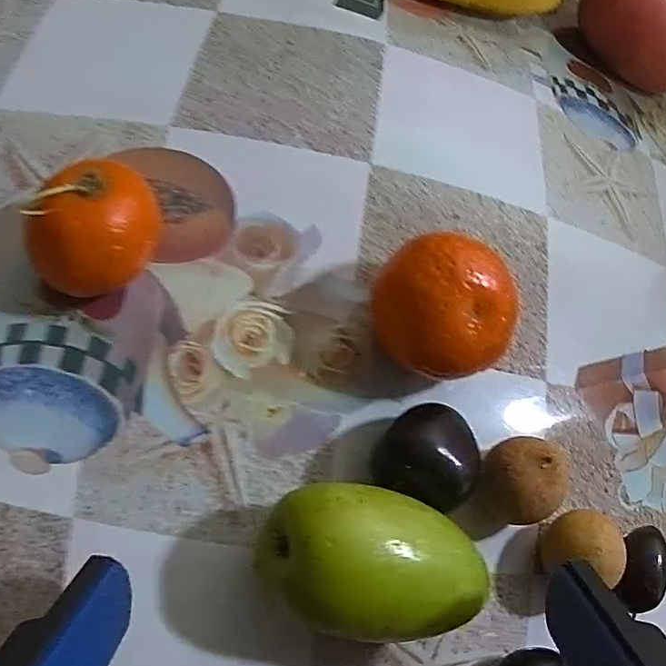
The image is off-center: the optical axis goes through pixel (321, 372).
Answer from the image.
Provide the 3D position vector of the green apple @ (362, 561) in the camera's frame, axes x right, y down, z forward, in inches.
(0.2, 1.3, 4.4)
